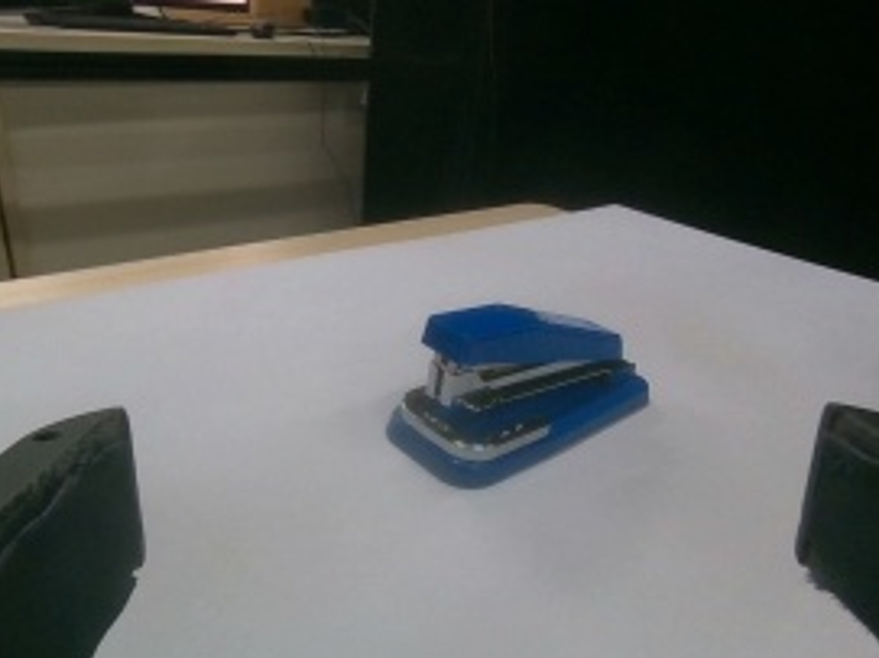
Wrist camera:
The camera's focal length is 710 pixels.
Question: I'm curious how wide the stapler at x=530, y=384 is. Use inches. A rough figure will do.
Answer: About 3 in.

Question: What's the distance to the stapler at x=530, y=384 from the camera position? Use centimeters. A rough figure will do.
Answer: About 31 cm.

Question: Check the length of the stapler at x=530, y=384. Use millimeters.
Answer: About 111 mm.

